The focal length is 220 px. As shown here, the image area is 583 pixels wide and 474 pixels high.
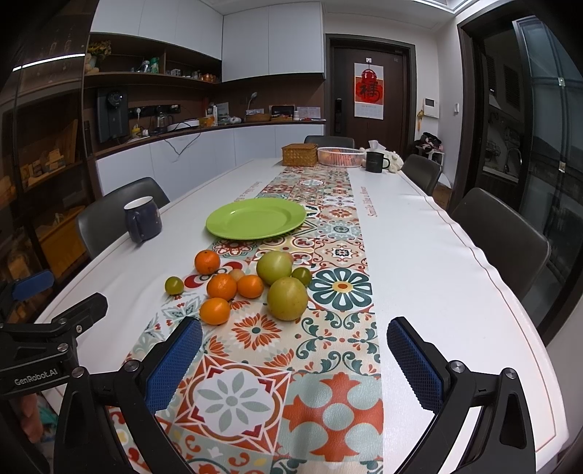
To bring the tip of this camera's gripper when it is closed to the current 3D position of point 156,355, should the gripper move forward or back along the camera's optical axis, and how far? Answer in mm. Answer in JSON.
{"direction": "back", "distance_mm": 59}

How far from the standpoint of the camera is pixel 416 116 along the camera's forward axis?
180.6cm

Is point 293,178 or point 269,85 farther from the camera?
point 269,85

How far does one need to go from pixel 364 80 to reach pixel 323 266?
8.272ft

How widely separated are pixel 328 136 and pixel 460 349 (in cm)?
156.4

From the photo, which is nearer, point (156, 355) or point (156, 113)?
point (156, 355)

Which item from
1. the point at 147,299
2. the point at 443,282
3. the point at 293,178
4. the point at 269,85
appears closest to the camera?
the point at 147,299

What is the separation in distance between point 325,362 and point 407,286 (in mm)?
180

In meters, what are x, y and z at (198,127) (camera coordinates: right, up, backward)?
(-0.734, 0.938, -1.411)

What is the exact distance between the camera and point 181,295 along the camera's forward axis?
11.70 inches

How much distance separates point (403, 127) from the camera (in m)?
2.027

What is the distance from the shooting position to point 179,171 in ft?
4.258

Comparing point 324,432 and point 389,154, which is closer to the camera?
point 324,432

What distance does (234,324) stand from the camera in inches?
10.06

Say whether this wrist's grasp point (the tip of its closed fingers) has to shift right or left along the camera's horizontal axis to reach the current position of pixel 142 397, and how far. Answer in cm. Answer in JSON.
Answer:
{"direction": "left", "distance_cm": 4.9}

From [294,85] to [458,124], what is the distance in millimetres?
1654

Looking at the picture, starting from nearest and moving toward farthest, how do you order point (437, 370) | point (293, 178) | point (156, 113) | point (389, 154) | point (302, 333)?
point (437, 370)
point (302, 333)
point (293, 178)
point (389, 154)
point (156, 113)

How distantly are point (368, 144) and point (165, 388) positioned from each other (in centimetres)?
266.8

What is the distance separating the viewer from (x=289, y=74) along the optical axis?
1614 mm

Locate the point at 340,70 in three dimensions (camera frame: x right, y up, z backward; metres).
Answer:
(0.499, 1.986, -1.841)

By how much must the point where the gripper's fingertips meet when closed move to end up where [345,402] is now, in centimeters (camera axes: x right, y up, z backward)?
(4.6, -10.4, -4.2)

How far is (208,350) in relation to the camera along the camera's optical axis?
0.221m

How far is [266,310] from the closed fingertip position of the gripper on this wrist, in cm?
15.7

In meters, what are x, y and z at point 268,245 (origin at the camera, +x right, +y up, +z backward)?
(-0.047, 0.010, -0.410)

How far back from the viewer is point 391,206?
0.594 metres

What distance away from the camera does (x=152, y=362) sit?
2.58 inches

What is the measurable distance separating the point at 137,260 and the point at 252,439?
389 mm
